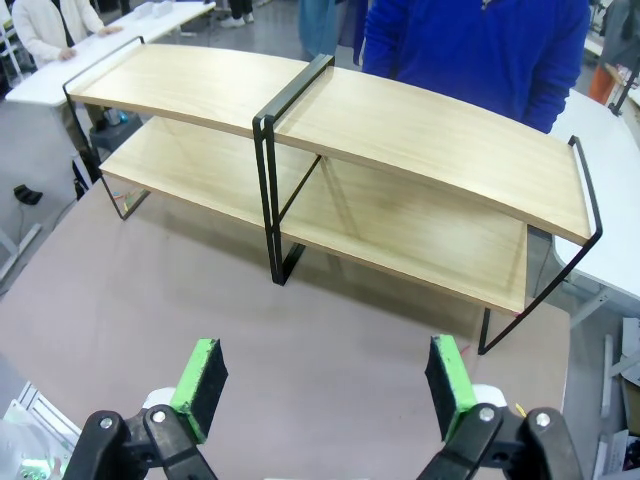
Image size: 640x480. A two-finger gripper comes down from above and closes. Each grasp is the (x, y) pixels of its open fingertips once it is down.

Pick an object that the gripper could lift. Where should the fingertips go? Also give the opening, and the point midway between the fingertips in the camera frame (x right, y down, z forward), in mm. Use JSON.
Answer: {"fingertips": [[281, 86], [317, 96]], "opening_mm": 55, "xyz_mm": [-28, -205, 445]}

